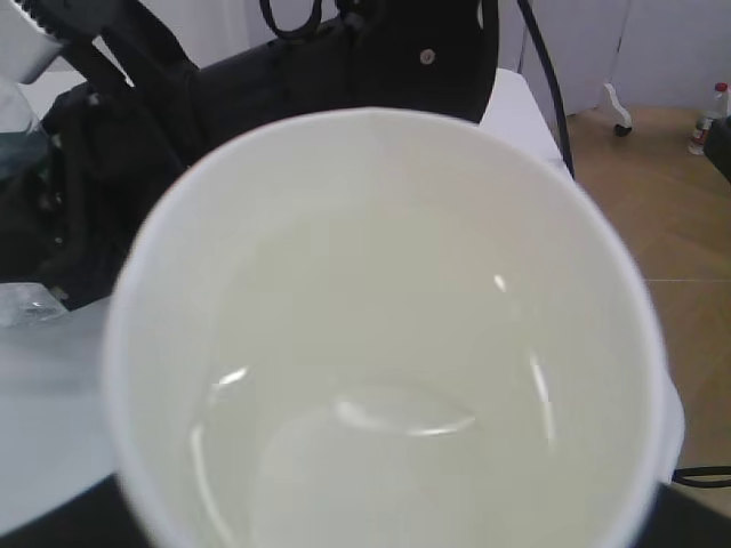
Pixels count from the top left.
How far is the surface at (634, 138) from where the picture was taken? 1.847 meters
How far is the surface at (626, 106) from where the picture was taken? 1.832 meters
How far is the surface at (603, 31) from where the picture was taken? 1.569 meters
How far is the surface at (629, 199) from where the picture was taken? 1.589 meters
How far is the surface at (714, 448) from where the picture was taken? 1.000 meters
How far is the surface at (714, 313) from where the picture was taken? 1.244 meters
